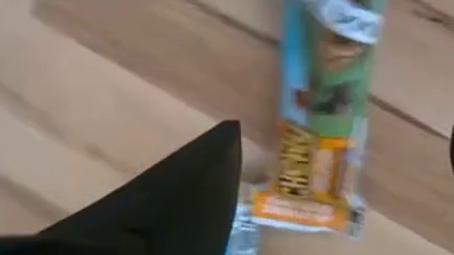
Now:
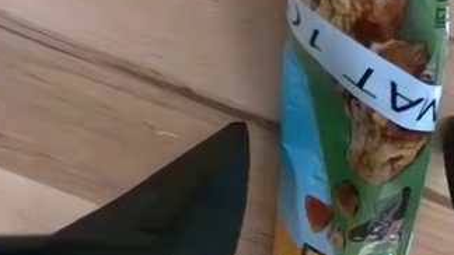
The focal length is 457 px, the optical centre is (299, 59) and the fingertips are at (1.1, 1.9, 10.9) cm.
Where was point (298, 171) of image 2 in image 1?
[287, 71]
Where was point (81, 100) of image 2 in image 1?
[166, 21]
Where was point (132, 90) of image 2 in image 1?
[194, 15]
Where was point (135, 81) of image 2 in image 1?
[196, 10]
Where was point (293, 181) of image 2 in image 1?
[283, 78]
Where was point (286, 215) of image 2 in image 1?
[279, 102]
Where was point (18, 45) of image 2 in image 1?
out of view
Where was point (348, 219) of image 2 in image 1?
[315, 95]
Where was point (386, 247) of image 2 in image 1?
[343, 123]
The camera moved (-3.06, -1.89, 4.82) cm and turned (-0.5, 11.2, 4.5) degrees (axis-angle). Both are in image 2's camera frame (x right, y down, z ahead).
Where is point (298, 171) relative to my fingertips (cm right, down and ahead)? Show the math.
In image 1: (287, 71)
Lens distortion: small
Without the rotation = (287, 71) rotated by (0.5, -11.2, -4.5) degrees = (197, 72)
Shift in x = 197 - 298 = -101 px
Pixels from centre = 197 - 299 = -102 px
Depth = (focal length · move right - pixels from centre · move ahead) / shift = (457 · (-3.06) - (-102) · 4.82) / (-101) = (-1398.42 - (-491.64)) / (-101) = -906.78 / (-101) = 9.0 cm
Right of the camera = (x - centre x) · depth / focal length = (298 - 299) · 9.0 / 457 = 0.0 cm
Down from the camera = (y - centre y) · depth / focal length = (171 - 59) · 9.0 / 457 = 2.2 cm
From the fingertips = (right, down, depth) - fingertips = (0.0, 2.2, 9.0) - (1.1, 1.9, 10.9) = (-1.1, 0.3, -1.9) cm
Between the fingers? yes
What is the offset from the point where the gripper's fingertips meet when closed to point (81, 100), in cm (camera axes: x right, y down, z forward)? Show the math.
In image 1: (166, 21)
Lens distortion: small
Without the rotation = (166, 21) rotated by (0.5, -11.2, -4.5) degrees = (59, 29)
Shift in y = 29 - 100 = -71 px
Pixels from centre = 29 - 59 = -30 px
Depth = (focal length · move down - pixels from centre · move ahead) / shift = (457 · (-1.89) - (-30) · 4.82) / (-71) = (-863.73 - (-144.6)) / (-71) = -719.13 / (-71) = 10.1 cm
Right of the camera = (x - centre x) · depth / focal length = (81 - 299) · 10.1 / 457 = -4.8 cm
Down from the camera = (y - centre y) · depth / focal length = (100 - 59) · 10.1 / 457 = 0.9 cm
From the fingertips = (right, down, depth) - fingertips = (-4.8, 0.9, 10.1) - (1.1, 1.9, 10.9) = (-5.9, -1.0, -0.8) cm
Between the fingers? no
